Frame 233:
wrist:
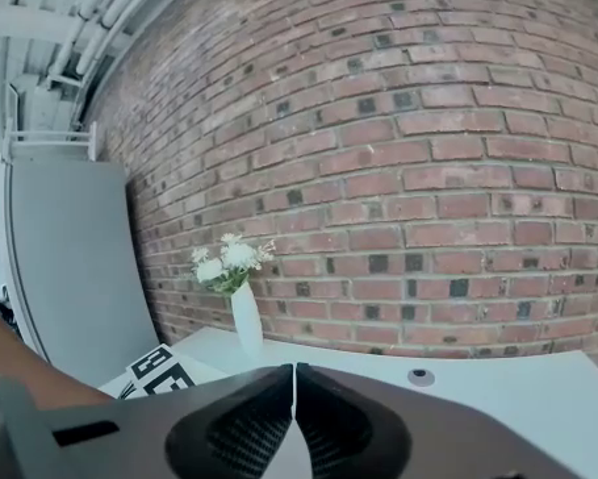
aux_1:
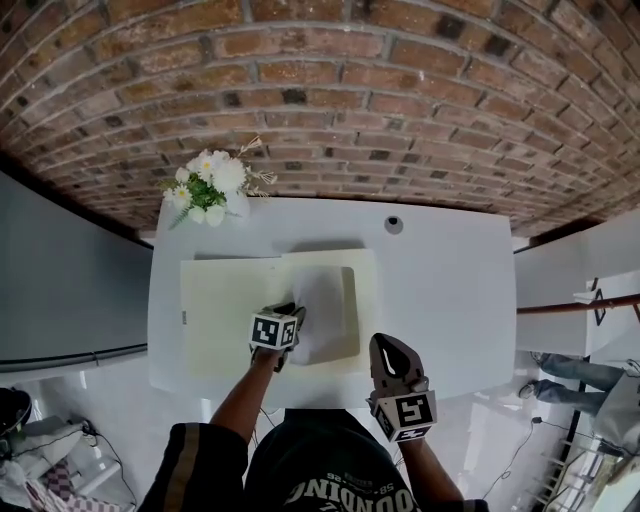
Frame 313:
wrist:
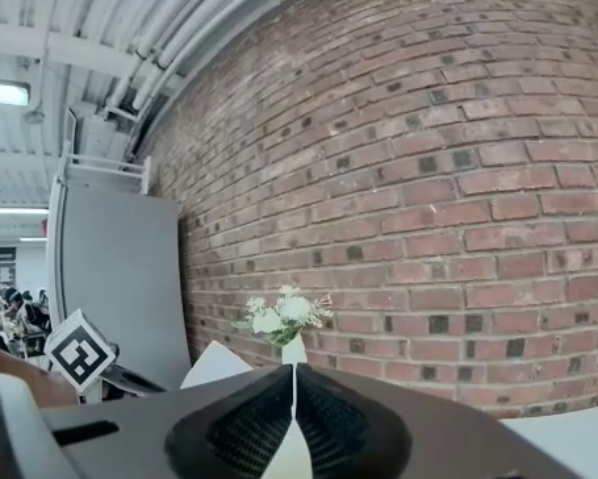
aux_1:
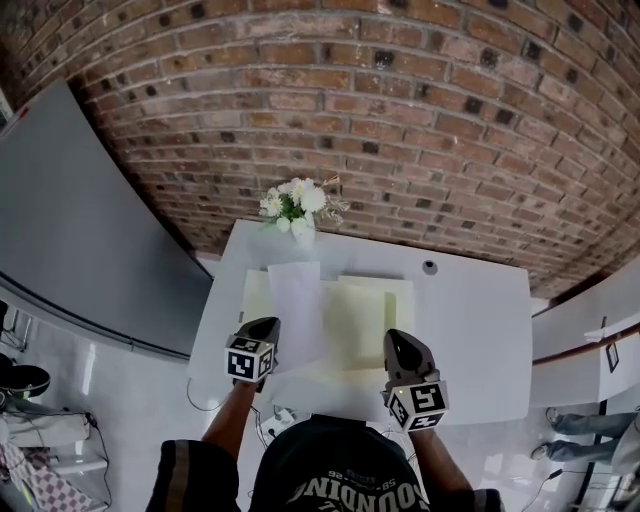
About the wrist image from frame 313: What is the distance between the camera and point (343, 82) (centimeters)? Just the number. 51.5
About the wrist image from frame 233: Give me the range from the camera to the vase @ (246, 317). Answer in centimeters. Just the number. 49.8
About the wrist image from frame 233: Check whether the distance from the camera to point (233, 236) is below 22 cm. no
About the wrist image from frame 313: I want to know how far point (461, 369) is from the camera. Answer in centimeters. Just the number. 30.3
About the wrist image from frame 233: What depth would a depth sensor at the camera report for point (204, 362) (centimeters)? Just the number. 46.1
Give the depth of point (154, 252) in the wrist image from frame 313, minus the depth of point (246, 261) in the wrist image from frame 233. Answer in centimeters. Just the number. 28.9
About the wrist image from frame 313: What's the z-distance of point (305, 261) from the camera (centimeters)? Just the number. 54.6
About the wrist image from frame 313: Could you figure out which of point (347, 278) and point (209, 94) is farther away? point (209, 94)
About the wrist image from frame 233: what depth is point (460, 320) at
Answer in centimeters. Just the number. 34.8
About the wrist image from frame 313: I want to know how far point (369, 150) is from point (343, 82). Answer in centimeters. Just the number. 25.5
